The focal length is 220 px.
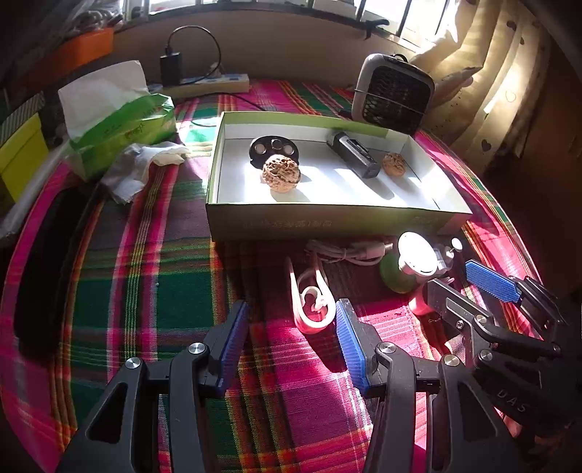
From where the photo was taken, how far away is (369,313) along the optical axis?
13.7 cm

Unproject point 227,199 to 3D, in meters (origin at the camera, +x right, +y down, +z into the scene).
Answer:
(-0.050, -0.038, 0.168)

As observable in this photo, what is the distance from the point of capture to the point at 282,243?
156 mm

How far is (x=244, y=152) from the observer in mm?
210

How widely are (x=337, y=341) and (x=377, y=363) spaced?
0.055 meters

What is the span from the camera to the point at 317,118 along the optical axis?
219 millimetres

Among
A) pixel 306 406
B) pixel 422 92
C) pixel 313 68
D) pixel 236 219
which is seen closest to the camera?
pixel 306 406

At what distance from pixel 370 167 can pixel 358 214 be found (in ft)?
0.293

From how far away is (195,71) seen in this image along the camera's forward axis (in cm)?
38.6

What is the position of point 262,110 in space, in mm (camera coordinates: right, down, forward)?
(-40, -201, 281)

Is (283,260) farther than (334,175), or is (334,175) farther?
(334,175)

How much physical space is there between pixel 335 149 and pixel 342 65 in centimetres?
45.2

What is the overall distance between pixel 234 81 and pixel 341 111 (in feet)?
0.665

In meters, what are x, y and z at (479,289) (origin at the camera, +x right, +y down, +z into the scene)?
(0.191, 0.042, 0.163)

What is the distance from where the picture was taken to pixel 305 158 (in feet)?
0.721

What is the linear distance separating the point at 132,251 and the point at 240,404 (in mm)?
125

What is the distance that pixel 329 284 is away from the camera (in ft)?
0.473

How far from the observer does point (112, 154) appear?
0.159 m

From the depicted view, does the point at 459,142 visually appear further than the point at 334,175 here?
Yes

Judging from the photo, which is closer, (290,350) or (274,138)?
(290,350)

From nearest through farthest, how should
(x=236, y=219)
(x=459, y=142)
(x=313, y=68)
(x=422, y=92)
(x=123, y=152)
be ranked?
(x=236, y=219) → (x=123, y=152) → (x=422, y=92) → (x=313, y=68) → (x=459, y=142)

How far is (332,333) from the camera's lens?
126 mm

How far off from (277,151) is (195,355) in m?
0.176
